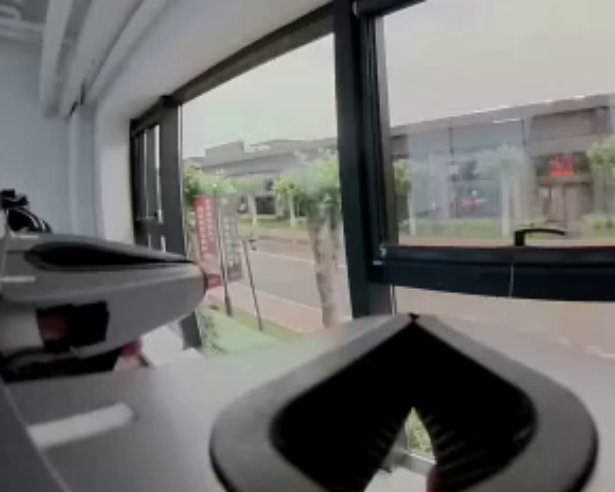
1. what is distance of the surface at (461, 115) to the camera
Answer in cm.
69.1 cm
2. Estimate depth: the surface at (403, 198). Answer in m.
0.886 m
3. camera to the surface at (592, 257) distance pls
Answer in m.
0.497 m
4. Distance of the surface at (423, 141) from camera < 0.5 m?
nope
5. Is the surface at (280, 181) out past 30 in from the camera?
yep
